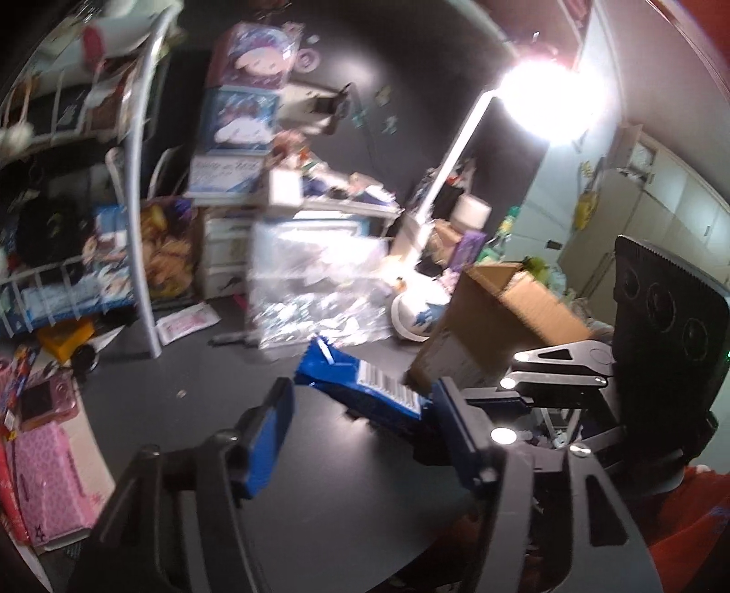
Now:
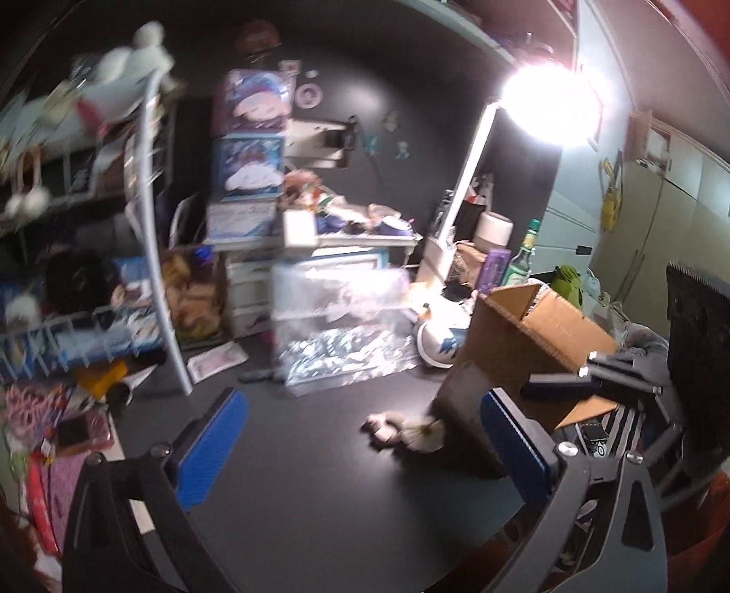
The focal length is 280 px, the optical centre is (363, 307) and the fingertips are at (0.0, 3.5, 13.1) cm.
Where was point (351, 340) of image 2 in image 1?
[326, 306]
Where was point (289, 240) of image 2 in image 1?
[274, 198]
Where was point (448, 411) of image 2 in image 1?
[421, 383]
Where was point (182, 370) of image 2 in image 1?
[152, 330]
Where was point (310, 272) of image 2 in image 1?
[291, 233]
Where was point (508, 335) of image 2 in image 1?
[490, 310]
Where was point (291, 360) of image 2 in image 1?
[265, 323]
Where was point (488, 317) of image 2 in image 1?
[471, 290]
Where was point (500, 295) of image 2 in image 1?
[483, 270]
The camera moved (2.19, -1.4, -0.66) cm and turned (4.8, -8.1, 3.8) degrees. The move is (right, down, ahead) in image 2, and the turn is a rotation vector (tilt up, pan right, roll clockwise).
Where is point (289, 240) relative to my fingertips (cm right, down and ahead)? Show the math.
Match in image 1: (274, 198)
Lens distortion: too large to triangulate
Estimated depth ≈ 33.1 cm
Right of the camera ≈ -9.2 cm
Down from the camera ≈ -8.3 cm
From the fingertips = (right, down, depth) - fingertips = (-9.2, -8.3, 33.1) - (0.0, 3.5, 13.1) = (-9.2, -11.8, 20.0) cm
Would the fingertips close on that exact spot? no
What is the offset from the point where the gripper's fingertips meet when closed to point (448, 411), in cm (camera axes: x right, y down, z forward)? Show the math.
Match in image 1: (421, 383)
Lens distortion: too large to triangulate
Estimated depth ≈ 35.0 cm
Right of the camera ≈ 11.5 cm
Down from the camera ≈ 14.0 cm
From the fingertips = (right, down, depth) - fingertips = (11.5, 14.0, 35.0) - (0.0, 3.5, 13.1) = (11.5, 10.5, 21.9) cm
Would the fingertips close on that exact spot? no
